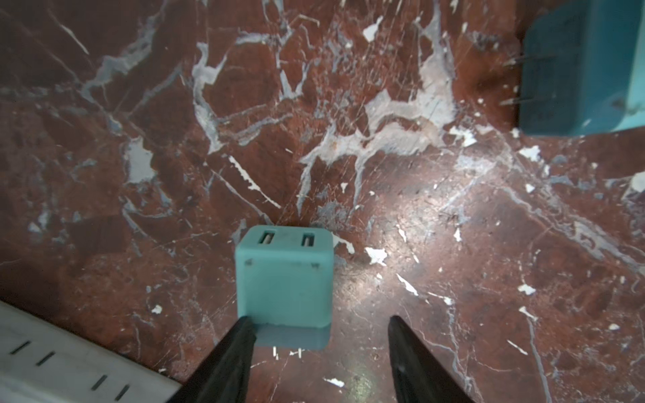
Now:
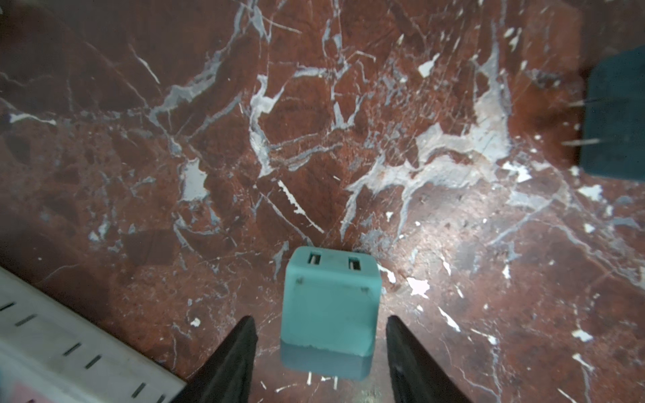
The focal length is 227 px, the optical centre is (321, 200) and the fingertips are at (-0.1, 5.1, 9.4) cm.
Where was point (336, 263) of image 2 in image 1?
[289, 240]
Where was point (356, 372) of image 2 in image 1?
[316, 343]
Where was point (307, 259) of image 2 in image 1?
[259, 238]
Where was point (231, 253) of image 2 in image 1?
[187, 235]
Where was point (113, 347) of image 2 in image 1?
[69, 342]
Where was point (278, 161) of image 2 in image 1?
[227, 136]
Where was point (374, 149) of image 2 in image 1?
[324, 119]
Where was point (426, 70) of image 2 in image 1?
[370, 34]
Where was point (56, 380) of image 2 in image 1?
[4, 380]
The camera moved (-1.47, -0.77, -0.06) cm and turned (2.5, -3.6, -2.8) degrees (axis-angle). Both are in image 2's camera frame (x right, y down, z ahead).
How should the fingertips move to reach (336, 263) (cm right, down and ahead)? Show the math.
Match in image 1: (289, 240)
Lens distortion: small
Corrected for the turn = (289, 240) rotated by (-2.5, 3.6, 2.8) degrees = (301, 249)
Parallax in x = 301 - 336 = -35 px
Pixels from centre = 301 - 321 = -20 px
Depth = (focal length * move right - pixels from centre * move ahead) / parallax = (227 * (-1.47) - (-20) * (-0.06)) / (-35) = (-333.69 - 1.2) / (-35) = -334.89 / (-35) = 9.6 cm
Right of the camera ≈ 0.6 cm
Down from the camera ≈ 2.5 cm
From the fingertips = (right, down, depth) - fingertips = (0.6, 2.5, 9.6) - (-0.1, 5.1, 9.4) = (0.7, -2.6, 0.2) cm
Would closing now pinch that exact spot? no
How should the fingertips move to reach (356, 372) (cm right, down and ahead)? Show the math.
Match in image 1: (316, 343)
Lens distortion: small
Corrected for the turn = (316, 343) rotated by (-2.5, 3.6, 2.8) degrees = (323, 357)
Parallax in x = 323 - 356 = -33 px
Pixels from centre = 323 - 321 = 2 px
Depth = (focal length * move right - pixels from centre * move ahead) / parallax = (227 * (-1.47) - 2 * (-0.06)) / (-33) = (-333.69 - (-0.12)) / (-33) = -333.57 / (-33) = 10.1 cm
Right of the camera ≈ 1.6 cm
Down from the camera ≈ 7.2 cm
From the fingertips = (right, down, depth) - fingertips = (1.6, 7.2, 10.1) - (-0.1, 5.1, 9.4) = (1.7, 2.1, 0.7) cm
Would closing now pinch that exact spot? no
